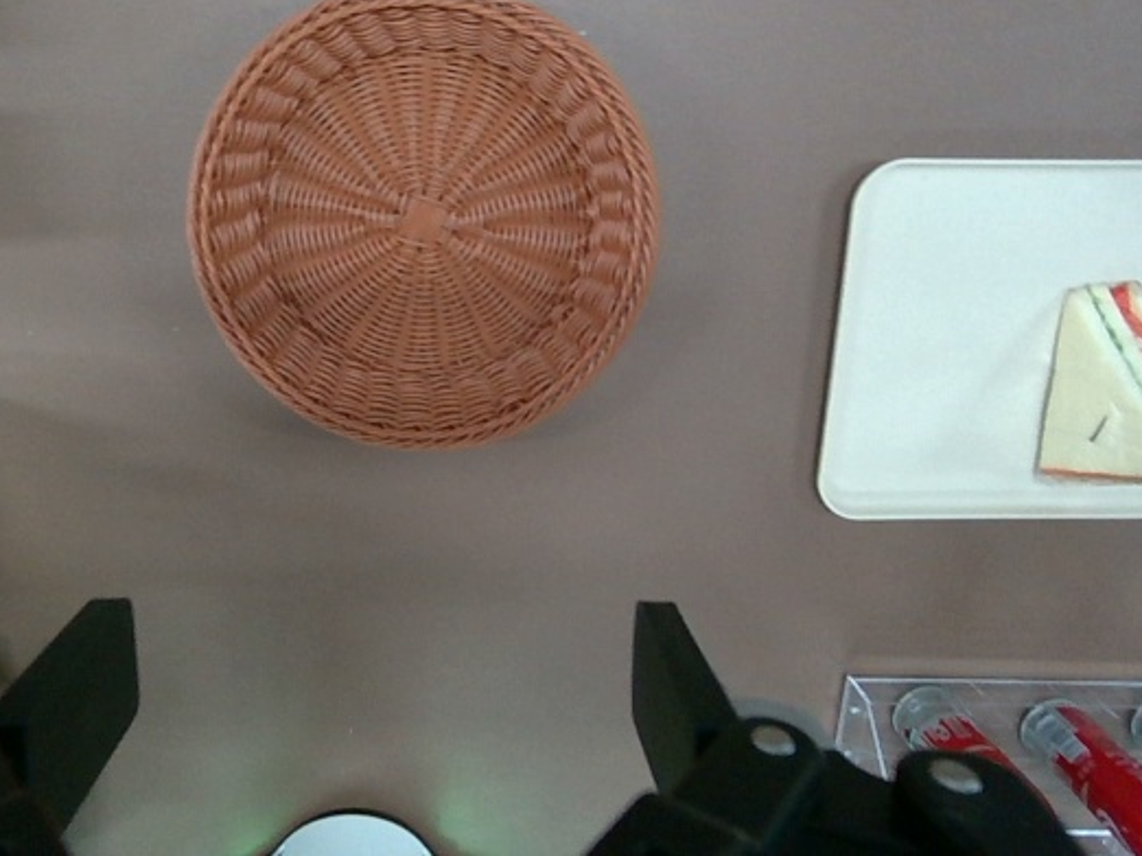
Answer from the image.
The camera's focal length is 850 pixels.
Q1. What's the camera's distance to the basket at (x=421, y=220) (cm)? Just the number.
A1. 56.9

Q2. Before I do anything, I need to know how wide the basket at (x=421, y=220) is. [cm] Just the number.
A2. 28.7

